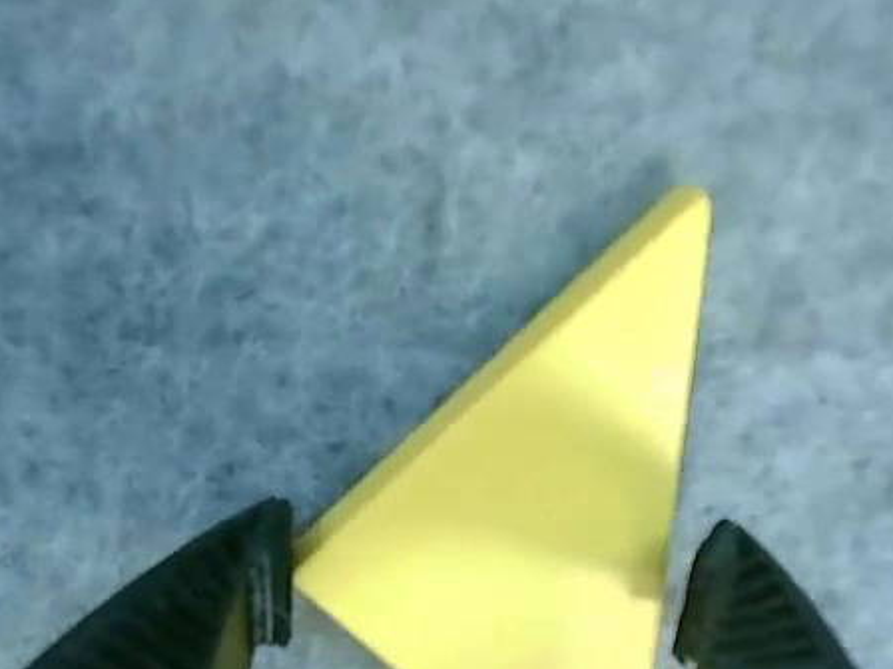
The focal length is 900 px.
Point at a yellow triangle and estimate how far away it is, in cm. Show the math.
Location: (495, 560)
Edge pixels: (367, 477), (671, 517)
Apparent span = √((671 − 367)² + (517 − 477)²) = 307 px
Actual span ≈ 3.9 cm
Distance from the camera = focal length × actual span / apparent span = 900 × 3.9 / 307 = 11.4 cm
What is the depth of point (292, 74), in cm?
10.5
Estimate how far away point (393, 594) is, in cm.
11.6
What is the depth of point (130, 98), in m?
0.105
